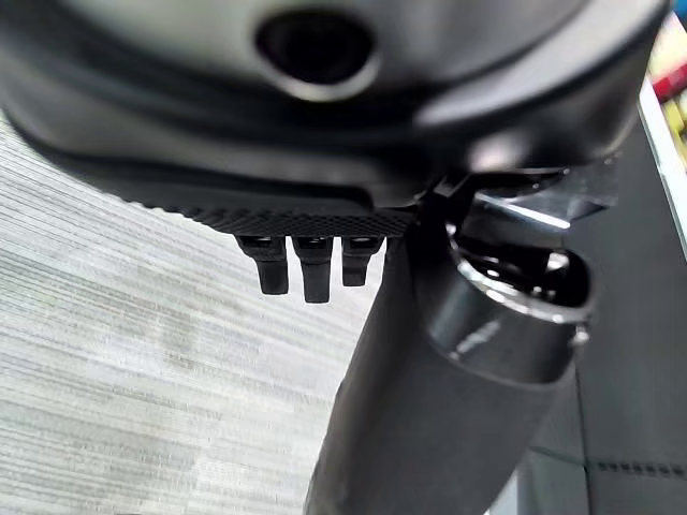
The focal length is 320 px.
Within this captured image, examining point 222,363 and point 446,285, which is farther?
point 222,363

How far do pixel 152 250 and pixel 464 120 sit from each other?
65.7 centimetres

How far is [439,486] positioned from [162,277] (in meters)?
0.627

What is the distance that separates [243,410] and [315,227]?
62.2cm

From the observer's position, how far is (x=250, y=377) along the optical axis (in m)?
0.621

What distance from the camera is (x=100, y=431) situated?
0.497 metres

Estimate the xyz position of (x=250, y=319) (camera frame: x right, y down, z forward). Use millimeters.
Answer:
(-214, 97, 639)

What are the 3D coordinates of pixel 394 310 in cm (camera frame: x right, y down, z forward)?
(0.7, 0.8, 6.7)

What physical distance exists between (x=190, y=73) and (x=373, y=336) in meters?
0.058

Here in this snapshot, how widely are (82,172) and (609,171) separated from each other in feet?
0.324

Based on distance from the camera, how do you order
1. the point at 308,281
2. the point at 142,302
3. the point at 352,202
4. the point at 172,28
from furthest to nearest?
1. the point at 142,302
2. the point at 308,281
3. the point at 352,202
4. the point at 172,28

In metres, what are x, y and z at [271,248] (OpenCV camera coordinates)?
(-0.035, -0.009, 0.129)

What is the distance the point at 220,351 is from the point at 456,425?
2.034ft

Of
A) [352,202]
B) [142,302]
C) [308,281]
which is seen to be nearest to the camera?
[352,202]

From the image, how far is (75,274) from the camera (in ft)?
1.706

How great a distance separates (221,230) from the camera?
0.089m

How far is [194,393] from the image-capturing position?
0.571m

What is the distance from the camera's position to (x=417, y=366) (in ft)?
0.203

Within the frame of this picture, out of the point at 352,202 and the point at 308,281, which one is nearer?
the point at 352,202

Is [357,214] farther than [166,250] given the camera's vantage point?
No

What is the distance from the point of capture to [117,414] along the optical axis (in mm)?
513

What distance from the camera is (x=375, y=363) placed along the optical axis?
0.071 meters

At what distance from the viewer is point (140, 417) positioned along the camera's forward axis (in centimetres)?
52.6
